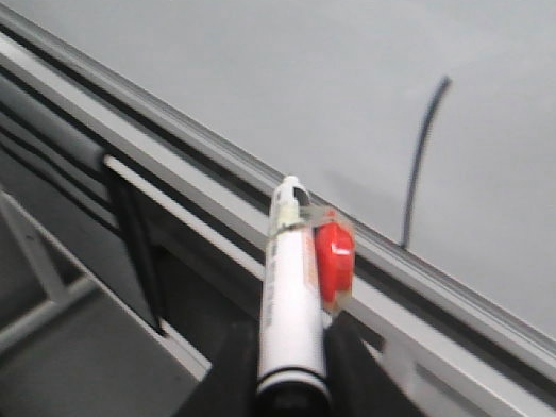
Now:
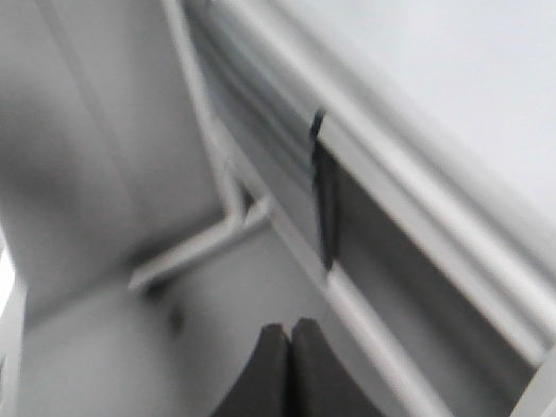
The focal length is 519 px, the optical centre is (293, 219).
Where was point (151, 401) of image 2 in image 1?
out of view
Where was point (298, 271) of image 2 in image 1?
[133, 339]
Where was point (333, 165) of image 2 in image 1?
[136, 201]
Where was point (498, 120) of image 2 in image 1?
[278, 100]
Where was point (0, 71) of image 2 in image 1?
out of view
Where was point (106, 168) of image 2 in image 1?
out of view
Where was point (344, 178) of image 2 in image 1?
[150, 212]
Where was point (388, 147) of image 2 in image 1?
[182, 161]
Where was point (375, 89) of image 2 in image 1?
[154, 94]
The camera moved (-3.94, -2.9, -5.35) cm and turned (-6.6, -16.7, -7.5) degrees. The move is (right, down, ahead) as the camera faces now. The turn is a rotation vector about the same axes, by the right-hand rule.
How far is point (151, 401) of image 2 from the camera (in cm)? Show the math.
Match in image 1: out of view, so can't triangulate
Depth by eye ≈ 118.7 cm
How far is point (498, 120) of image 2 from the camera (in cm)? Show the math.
Match in image 1: (278, 100)
Lens distortion: small
With the camera's turn undone = (278, 100) rotated by (6.6, 16.7, 7.5) degrees = (456, 38)
Parallax in y = 38 - 120 = -82 px
Pixels from centre = 38 - 219 = -181 px
Depth = (focal length · move down - pixels from centre · move ahead) / parallax = (519 · (-2.9) - (-181) · (-5.35)) / (-82) = (-1505.1 - 968.35) / (-82) = -2473.45 / (-82) = 30.2 cm
